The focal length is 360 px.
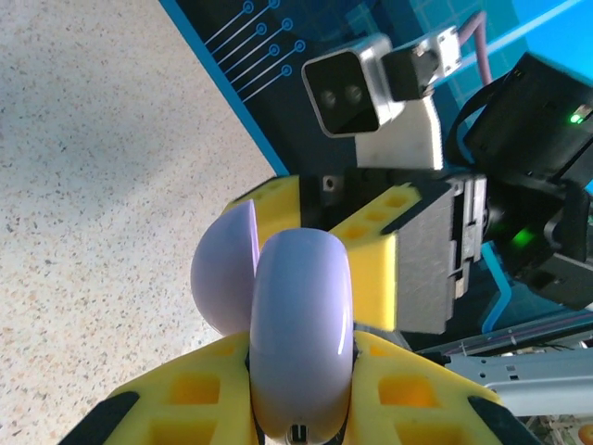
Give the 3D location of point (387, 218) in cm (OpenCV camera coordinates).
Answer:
(3.3, -0.1, 12.9)

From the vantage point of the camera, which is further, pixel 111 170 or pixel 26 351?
pixel 111 170

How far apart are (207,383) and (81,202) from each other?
0.903 feet

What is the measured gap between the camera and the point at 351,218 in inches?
5.41

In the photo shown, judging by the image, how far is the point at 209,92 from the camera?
537 millimetres

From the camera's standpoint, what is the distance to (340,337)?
6.5 centimetres

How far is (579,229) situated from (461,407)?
19.6cm

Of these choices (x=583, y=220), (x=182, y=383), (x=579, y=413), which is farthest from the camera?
(x=579, y=413)

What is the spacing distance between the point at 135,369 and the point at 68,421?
0.180ft

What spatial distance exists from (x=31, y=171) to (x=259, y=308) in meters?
0.28

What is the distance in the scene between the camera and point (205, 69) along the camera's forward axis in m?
0.56

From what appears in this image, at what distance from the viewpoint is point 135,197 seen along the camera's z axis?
1.117ft

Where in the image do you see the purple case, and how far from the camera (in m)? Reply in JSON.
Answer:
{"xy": [302, 324], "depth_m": 0.063}

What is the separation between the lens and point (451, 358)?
16.25 inches

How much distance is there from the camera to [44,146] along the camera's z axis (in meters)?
0.28

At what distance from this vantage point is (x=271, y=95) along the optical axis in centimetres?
62.2

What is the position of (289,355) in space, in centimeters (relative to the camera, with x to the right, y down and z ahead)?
(-0.1, 2.3, 6.3)

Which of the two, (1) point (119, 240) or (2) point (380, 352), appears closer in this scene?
(2) point (380, 352)
